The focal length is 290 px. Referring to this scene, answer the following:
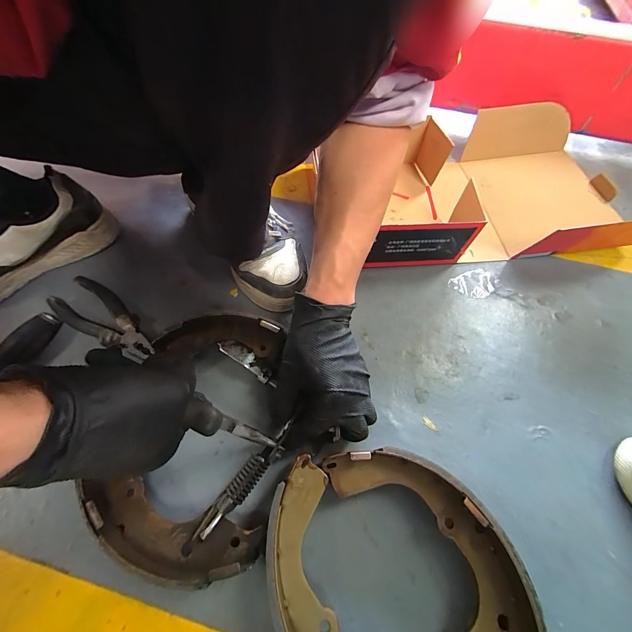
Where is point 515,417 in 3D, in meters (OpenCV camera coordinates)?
(0.251, 0.128, 0.362)

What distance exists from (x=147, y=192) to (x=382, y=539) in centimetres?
64.8

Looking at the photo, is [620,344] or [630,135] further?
[630,135]

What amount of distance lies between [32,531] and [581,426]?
62.3cm

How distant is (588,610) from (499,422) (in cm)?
17.4

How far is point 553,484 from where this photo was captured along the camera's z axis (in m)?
0.322

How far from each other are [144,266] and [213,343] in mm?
195

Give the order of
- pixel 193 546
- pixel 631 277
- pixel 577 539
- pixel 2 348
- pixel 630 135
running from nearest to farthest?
pixel 193 546, pixel 577 539, pixel 2 348, pixel 631 277, pixel 630 135

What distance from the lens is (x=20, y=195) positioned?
35.1cm

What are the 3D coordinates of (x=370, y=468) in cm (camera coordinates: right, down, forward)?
(5.6, 15.7, 29.6)

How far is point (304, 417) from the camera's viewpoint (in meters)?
0.288

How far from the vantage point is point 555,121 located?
555 millimetres

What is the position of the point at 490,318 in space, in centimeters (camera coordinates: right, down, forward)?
(25.7, 0.4, 42.4)

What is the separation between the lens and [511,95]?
64.1 cm

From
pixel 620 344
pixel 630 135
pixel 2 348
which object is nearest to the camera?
pixel 2 348

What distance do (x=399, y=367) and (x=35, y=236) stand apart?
1.671 ft

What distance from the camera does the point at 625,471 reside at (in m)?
0.316

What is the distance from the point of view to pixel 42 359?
36.0 centimetres

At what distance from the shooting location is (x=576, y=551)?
0.965ft

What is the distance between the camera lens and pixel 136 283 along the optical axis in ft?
1.410

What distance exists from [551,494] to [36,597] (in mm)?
522

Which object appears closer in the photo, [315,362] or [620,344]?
[315,362]

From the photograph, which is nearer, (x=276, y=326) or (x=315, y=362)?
(x=315, y=362)
